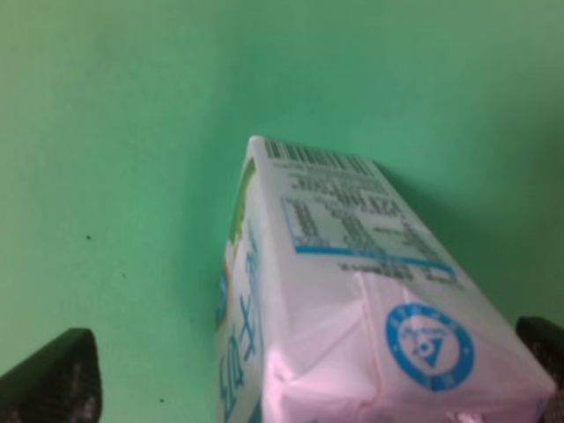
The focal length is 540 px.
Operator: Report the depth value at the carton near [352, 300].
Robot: 85 millimeters
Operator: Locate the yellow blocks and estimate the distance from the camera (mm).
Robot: No yellow blocks in view
